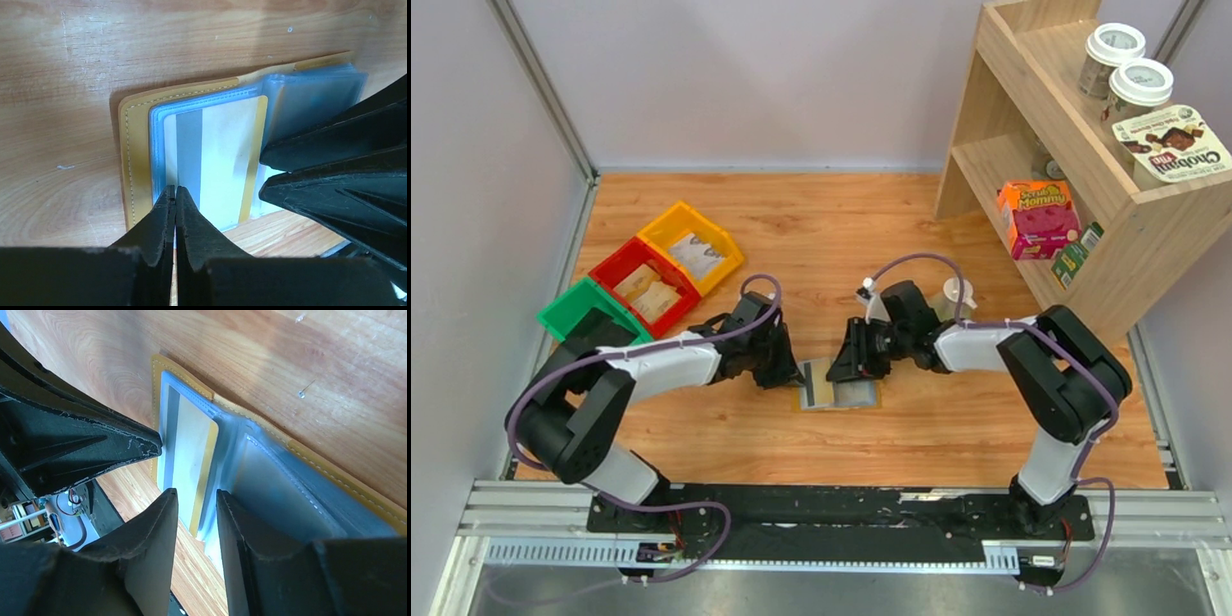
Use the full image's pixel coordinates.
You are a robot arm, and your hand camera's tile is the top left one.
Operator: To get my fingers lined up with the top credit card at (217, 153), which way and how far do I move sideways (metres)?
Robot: right by 0.022 metres
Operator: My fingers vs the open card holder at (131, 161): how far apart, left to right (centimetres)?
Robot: left by 2.0 centimetres
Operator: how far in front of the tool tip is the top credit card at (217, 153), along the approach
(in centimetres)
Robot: 1.7 centimetres
